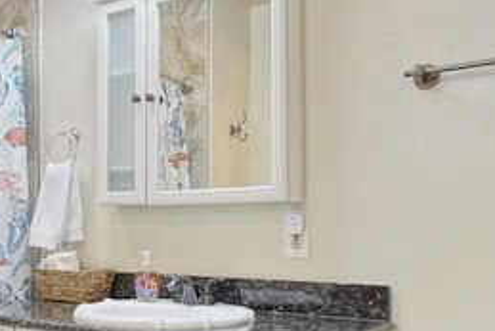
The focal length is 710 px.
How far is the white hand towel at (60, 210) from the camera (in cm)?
265.4
